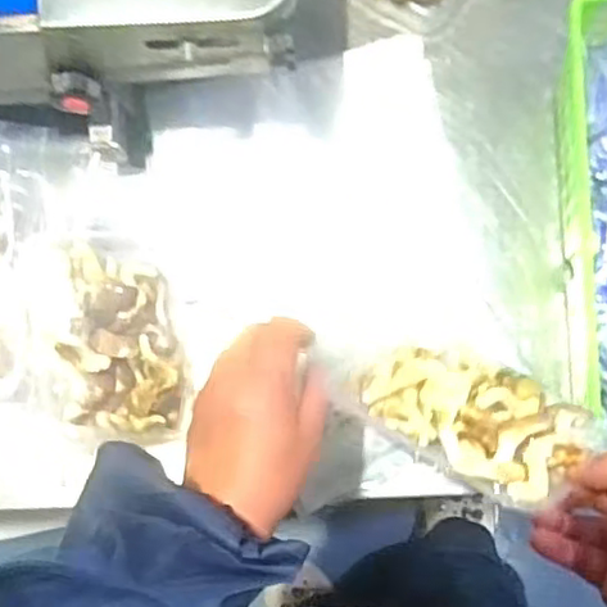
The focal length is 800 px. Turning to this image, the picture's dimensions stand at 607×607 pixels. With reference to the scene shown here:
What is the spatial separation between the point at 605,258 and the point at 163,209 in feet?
1.180

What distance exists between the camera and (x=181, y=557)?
1.320 ft

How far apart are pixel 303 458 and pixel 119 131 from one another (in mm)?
320

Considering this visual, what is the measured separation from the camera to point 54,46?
0.603 metres

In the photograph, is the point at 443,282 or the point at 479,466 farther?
the point at 443,282

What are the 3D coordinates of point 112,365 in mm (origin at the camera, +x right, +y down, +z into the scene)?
(-144, 50, 615)

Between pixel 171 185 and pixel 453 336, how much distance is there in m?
0.266

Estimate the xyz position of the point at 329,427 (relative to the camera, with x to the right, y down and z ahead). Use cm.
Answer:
(2.0, 10.0, 62.0)

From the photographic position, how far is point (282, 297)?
716mm

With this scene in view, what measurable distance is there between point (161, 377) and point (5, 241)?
0.486 ft

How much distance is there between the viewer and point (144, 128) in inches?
27.37

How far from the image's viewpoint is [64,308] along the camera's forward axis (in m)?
0.614

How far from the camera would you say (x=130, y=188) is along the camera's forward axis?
0.703m

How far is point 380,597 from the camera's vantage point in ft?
4.297

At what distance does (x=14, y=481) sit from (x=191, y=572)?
33.6 cm

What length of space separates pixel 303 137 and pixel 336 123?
2.9 cm

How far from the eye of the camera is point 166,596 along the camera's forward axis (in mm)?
389

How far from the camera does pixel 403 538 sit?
1.299m

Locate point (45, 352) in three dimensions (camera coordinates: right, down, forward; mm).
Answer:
(-192, 41, 613)
